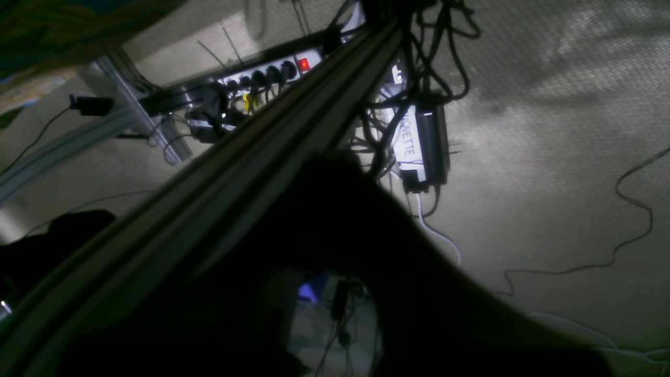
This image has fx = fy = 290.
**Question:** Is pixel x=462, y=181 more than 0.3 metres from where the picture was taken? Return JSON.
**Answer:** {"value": true}

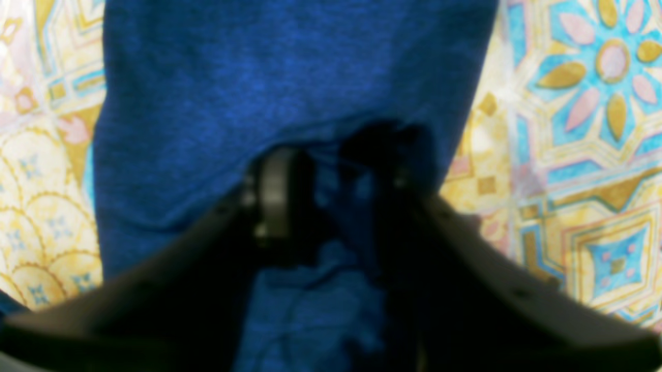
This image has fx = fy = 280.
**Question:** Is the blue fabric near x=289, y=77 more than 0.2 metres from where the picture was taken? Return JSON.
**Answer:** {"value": false}

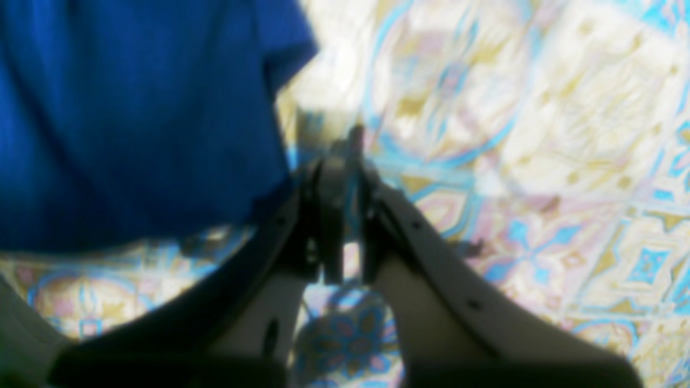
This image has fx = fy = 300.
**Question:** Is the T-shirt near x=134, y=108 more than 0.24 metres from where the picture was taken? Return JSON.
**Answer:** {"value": false}

